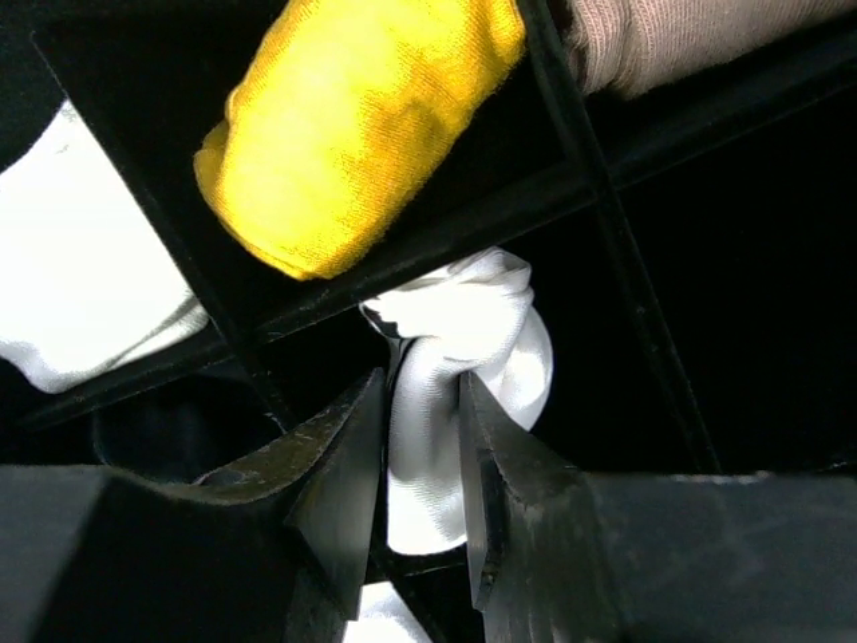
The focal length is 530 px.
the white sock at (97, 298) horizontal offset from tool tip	left: 9 cm
